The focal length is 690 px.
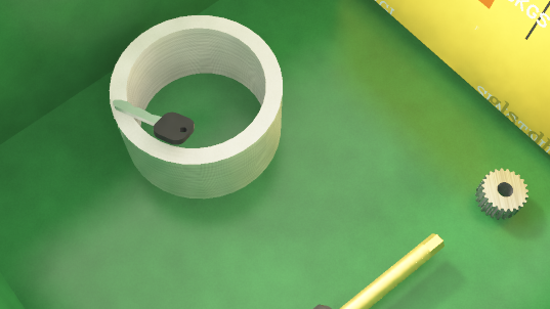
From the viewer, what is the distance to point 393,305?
0.37m

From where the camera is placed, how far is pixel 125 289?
374 millimetres

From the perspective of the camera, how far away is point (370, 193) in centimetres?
40.0

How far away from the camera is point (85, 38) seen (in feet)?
1.28

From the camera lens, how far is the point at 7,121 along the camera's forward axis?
0.40 m

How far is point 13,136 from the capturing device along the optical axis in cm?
41.2

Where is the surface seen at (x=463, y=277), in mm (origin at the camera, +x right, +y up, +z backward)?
(103, -67, -380)

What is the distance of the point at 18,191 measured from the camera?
39.7 centimetres

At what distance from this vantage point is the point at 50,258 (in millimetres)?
381

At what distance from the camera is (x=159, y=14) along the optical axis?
0.42 m
